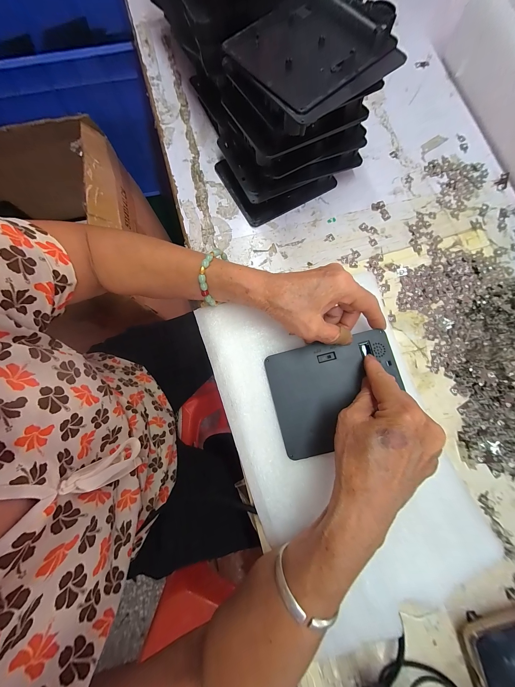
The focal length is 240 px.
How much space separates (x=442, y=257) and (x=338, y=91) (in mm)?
215

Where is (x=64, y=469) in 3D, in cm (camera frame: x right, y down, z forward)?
(-17.0, 11.1, 20.9)

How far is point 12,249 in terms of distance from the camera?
0.19m

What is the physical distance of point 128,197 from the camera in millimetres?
607

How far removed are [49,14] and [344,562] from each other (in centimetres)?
139.8

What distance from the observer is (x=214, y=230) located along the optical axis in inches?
12.19

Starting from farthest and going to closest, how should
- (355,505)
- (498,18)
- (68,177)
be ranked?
(68,177) → (498,18) → (355,505)

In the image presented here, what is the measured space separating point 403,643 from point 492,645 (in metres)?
0.07

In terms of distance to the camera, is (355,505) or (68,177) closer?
(355,505)

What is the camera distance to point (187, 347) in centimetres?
53.9

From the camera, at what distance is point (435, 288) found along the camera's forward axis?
0.951 ft

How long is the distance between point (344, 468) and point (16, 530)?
23.3 cm

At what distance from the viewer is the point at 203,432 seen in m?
0.77

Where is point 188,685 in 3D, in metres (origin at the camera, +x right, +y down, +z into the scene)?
(-0.056, 0.276, 0.192)

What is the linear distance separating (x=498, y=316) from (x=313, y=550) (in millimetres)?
310

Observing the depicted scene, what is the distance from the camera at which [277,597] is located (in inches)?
7.44

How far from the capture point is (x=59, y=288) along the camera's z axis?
0.24 m

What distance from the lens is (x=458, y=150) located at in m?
0.33

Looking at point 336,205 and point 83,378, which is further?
point 336,205

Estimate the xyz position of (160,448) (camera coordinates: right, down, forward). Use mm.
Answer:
(-148, 160, 364)

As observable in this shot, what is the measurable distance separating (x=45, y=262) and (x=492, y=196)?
0.53 m

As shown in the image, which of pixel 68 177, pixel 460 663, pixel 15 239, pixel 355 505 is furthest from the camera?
pixel 68 177

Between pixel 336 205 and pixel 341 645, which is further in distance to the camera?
pixel 336 205
